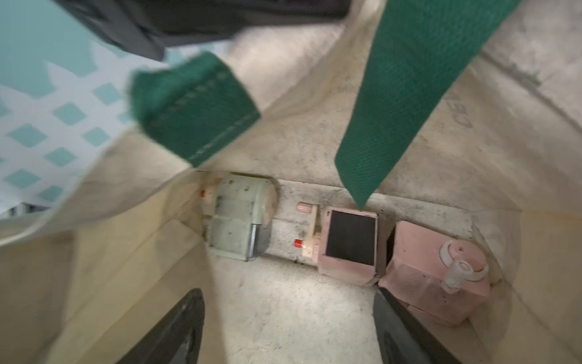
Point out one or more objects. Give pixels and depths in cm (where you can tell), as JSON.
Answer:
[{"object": "crank", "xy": [437, 272], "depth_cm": 19.1}, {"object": "black window", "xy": [349, 241]}]

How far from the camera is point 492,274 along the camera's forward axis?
19.2cm

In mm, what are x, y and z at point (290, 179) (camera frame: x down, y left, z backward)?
(-3, 1, -277)

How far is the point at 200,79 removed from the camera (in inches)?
2.94

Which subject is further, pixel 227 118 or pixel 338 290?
pixel 338 290

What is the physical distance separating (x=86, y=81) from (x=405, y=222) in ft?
1.537

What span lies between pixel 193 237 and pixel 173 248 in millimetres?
35

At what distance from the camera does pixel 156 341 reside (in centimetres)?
6.3

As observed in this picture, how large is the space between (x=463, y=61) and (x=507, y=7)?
0.014 metres

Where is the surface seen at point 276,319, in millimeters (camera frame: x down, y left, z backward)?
(137, 15, -237)

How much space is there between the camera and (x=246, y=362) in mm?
211

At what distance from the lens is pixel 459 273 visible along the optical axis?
0.159m

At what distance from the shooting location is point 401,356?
0.239 ft

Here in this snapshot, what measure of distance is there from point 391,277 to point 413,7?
0.661 feet

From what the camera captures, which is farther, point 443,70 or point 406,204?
point 406,204

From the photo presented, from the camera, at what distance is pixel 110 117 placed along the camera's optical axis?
0.376 metres

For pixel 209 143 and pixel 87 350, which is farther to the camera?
pixel 87 350

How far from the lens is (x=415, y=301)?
0.211 metres
